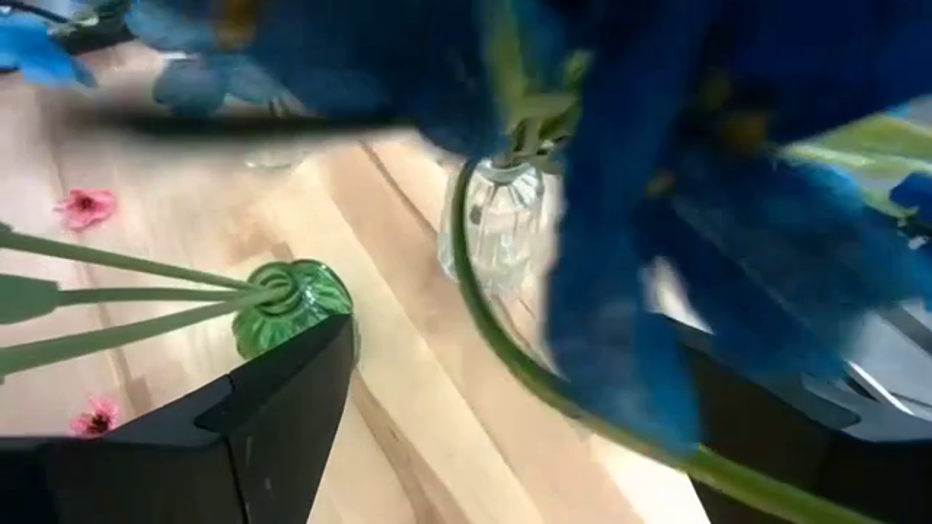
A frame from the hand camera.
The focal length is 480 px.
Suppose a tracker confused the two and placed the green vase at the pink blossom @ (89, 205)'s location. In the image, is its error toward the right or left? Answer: left
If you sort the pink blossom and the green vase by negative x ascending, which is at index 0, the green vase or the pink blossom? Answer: the green vase
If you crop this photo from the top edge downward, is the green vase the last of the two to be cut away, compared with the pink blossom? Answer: yes
